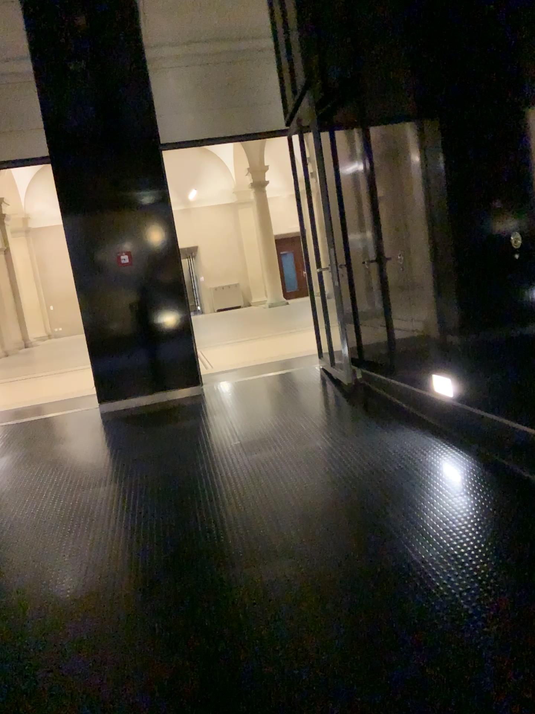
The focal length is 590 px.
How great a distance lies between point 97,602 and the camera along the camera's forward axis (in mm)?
2588

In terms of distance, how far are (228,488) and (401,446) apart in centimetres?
113

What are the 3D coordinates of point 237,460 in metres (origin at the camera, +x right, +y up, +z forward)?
(-0.19, -0.73, 3.91)

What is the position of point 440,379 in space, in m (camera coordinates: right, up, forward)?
(1.17, -0.20, 3.97)

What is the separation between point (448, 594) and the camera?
7.45 ft

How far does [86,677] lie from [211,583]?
643 millimetres

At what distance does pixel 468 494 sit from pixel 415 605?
1.05 meters

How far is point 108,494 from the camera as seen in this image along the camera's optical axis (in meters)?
3.68

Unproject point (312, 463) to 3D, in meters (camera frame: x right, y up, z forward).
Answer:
(0.29, -0.71, 3.69)

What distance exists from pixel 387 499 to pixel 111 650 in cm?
154

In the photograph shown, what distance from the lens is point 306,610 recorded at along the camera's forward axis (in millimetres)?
2301

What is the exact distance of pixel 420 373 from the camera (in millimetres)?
4074

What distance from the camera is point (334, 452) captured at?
150 inches

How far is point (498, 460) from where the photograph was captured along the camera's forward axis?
3480mm

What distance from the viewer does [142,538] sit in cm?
311

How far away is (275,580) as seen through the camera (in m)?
2.56
